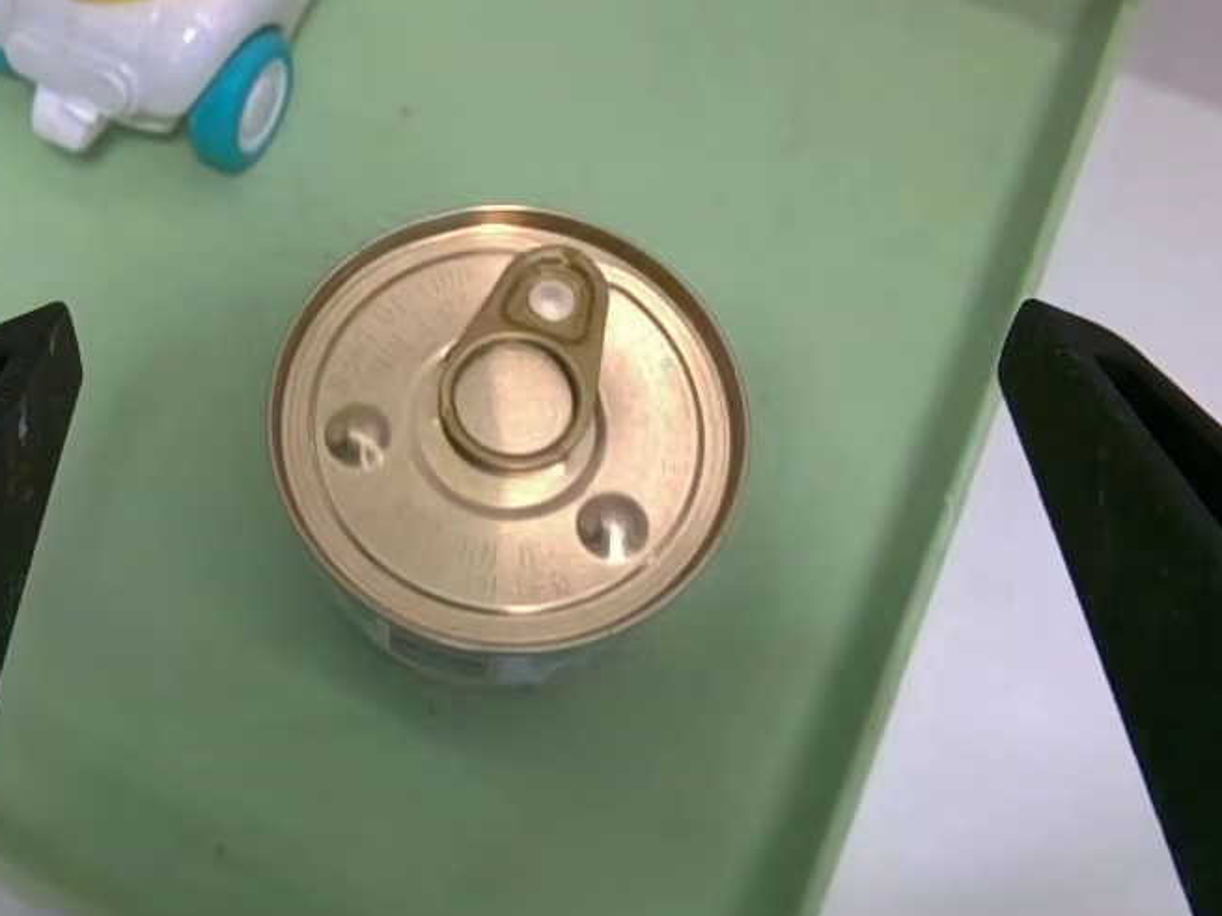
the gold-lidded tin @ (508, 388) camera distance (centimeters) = 17.1
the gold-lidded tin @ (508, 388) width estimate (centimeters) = 6.5
